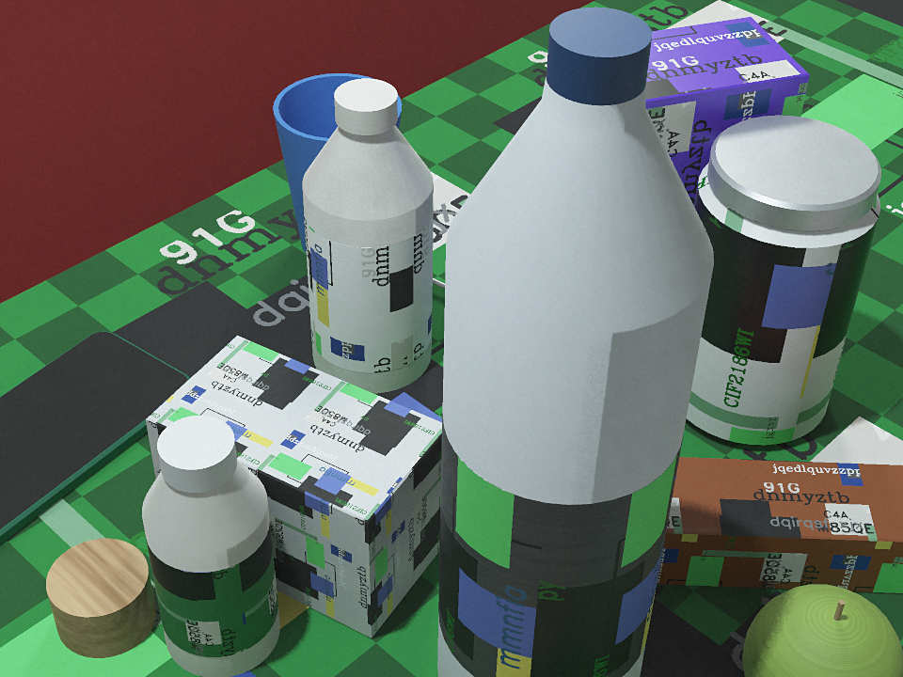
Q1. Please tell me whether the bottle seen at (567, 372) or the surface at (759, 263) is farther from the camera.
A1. The surface at (759, 263), it's more distant.

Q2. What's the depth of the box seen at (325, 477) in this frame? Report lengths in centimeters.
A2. 58.9cm from the camera.

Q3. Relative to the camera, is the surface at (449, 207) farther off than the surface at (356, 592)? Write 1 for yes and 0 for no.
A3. 1

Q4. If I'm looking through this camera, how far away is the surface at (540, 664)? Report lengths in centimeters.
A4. The depth is 53.6cm.

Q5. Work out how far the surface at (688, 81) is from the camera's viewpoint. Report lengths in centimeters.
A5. 66.8cm from the camera.

